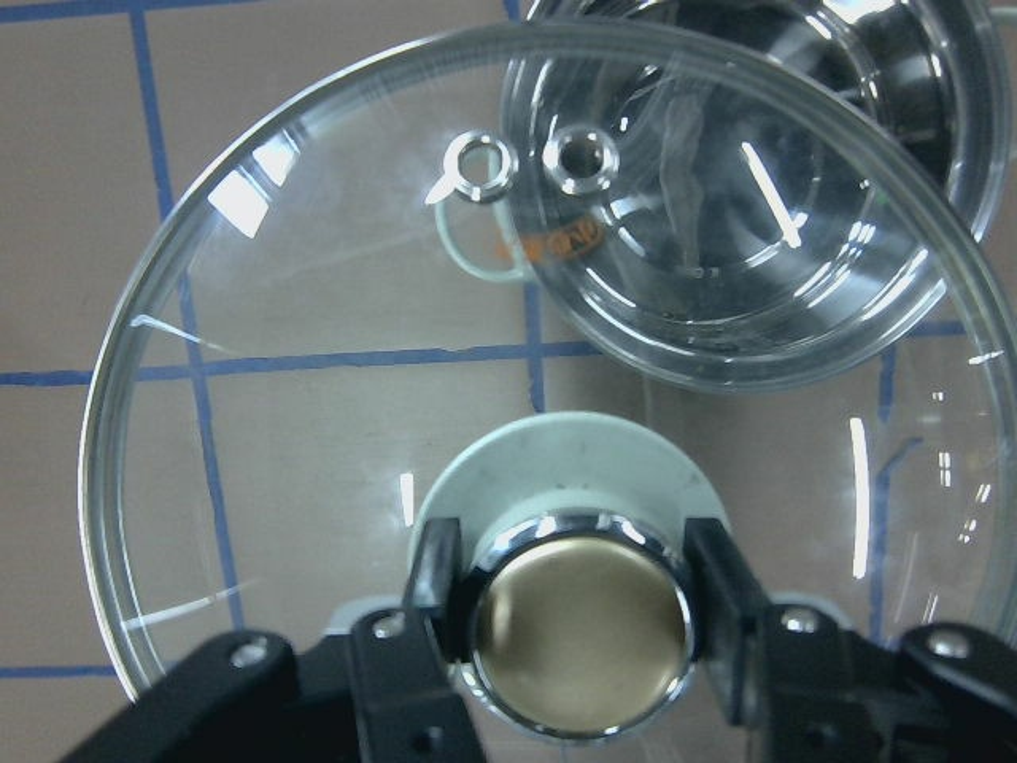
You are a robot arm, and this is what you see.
Would the gold knob go between two walls 2cm apart?
[a] Yes
[b] No
[b]

what is distance of the gold knob to the camera
[a] 8cm
[b] 4cm
[c] 13cm
[d] 6cm
[c]

